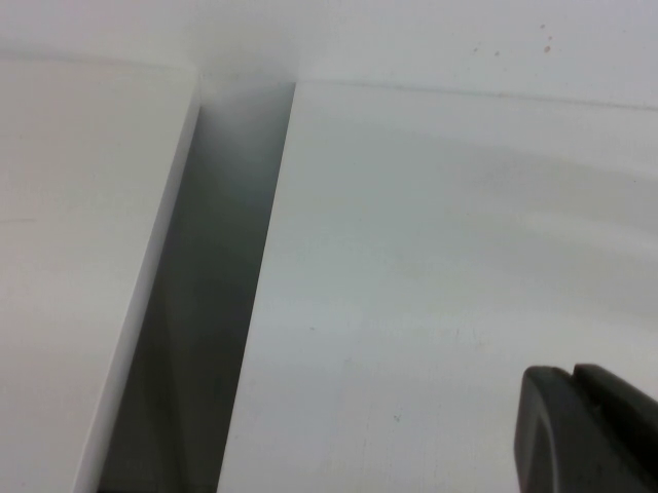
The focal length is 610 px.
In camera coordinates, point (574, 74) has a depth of 51 cm.
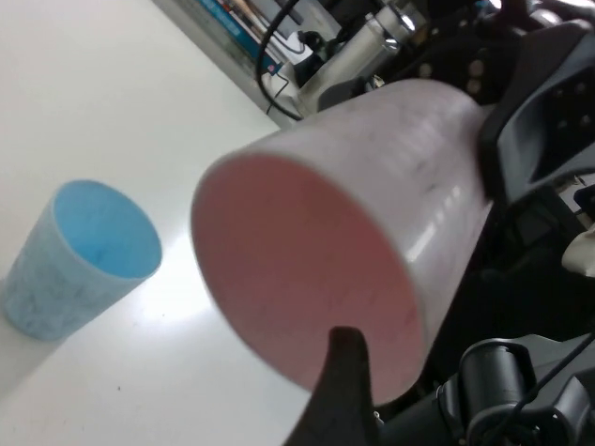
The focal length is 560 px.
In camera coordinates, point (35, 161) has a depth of 47 cm.
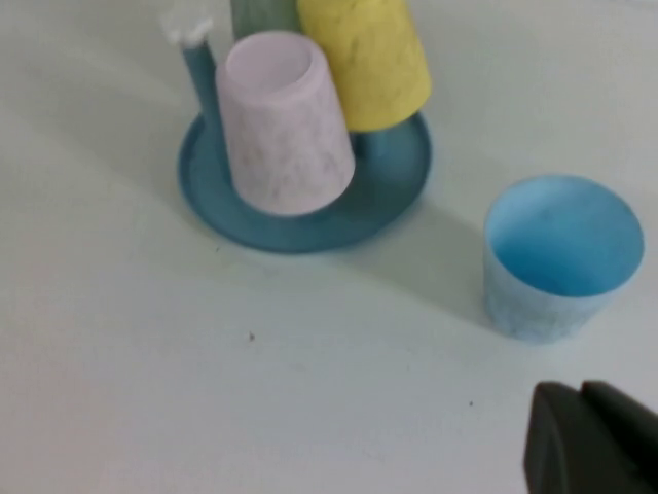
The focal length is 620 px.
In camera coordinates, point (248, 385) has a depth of 38 cm.
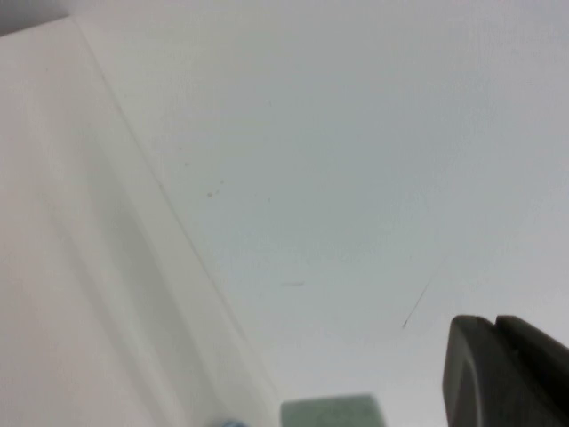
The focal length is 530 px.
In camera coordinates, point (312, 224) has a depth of 59 cm.
